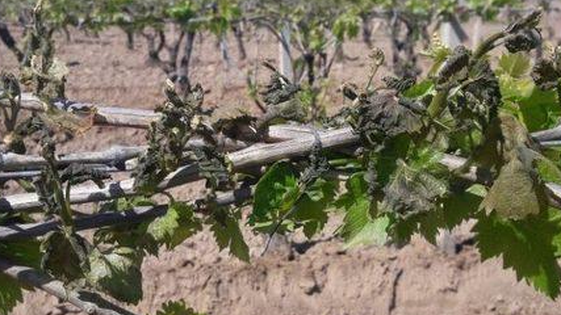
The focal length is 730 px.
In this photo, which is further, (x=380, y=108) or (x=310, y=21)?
(x=310, y=21)

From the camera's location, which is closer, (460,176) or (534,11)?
(534,11)

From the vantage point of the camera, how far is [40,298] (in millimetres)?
4459

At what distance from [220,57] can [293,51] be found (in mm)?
1668

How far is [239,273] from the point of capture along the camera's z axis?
15.5 ft

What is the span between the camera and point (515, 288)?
4.66 metres

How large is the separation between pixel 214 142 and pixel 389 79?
0.37 metres

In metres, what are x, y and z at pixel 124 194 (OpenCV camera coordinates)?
(-0.31, 0.08, 1.49)

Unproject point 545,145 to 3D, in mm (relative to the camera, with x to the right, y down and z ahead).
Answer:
(539, -25, 1477)

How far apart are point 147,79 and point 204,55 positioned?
3.48 metres

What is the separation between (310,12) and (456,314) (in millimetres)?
11119

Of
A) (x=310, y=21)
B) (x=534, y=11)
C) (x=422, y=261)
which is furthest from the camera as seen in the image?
(x=310, y=21)

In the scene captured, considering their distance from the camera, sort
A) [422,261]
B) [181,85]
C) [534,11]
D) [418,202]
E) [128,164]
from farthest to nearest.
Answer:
[181,85] > [422,261] > [128,164] > [418,202] > [534,11]

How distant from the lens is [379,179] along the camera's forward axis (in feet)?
4.61

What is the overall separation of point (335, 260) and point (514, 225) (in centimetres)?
338

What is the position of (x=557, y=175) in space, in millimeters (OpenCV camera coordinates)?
(482, 31, 1264)

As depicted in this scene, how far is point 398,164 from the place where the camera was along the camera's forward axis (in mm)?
1365

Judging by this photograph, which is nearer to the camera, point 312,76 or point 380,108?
point 380,108

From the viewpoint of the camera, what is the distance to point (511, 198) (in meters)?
1.23

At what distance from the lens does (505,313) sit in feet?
14.6

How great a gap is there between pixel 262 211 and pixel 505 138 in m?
0.52

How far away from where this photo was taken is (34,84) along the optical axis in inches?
59.7

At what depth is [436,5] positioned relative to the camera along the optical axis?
1159cm
